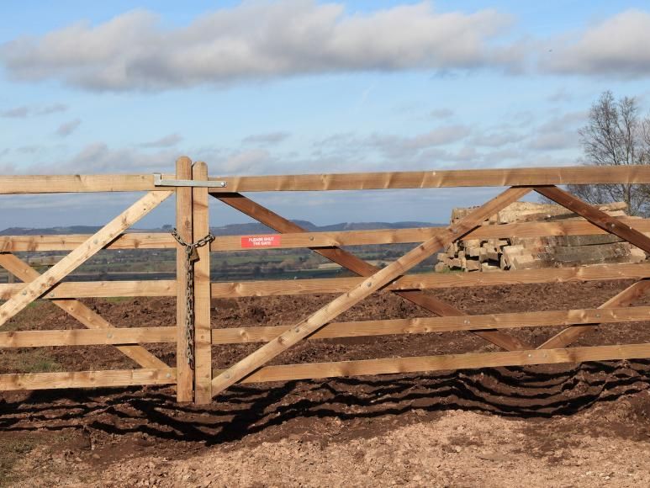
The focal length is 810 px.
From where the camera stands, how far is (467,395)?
23.9 feet

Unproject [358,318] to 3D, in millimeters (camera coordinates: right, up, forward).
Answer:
(508, -1124, 12224)

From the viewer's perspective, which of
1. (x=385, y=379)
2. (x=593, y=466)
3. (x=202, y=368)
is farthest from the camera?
(x=385, y=379)

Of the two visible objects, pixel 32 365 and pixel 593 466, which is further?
pixel 32 365

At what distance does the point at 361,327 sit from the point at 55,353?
213 inches

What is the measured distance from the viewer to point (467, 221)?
6.53m

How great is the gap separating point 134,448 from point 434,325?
2.58 meters

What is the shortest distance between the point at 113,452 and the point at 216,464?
1041mm

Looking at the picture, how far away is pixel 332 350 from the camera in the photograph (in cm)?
950

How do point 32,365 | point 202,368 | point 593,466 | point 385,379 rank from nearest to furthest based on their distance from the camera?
point 593,466, point 202,368, point 385,379, point 32,365

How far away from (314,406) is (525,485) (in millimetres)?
2451

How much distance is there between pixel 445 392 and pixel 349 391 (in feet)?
2.89

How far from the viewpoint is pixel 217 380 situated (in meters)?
6.43

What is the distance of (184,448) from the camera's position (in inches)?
254

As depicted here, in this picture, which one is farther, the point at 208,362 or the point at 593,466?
the point at 208,362

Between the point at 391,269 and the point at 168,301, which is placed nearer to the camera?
the point at 391,269

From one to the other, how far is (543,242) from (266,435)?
14514 millimetres

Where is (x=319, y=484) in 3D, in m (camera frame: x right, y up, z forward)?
(-0.03, -1.58, 5.33)

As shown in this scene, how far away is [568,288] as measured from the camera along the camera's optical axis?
14.6 meters

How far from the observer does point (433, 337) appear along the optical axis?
9.81 m

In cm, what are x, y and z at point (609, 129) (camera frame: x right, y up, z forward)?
(1689, 677, 4805)

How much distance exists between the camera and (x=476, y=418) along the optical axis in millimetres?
6596

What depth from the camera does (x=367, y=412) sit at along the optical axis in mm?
6885
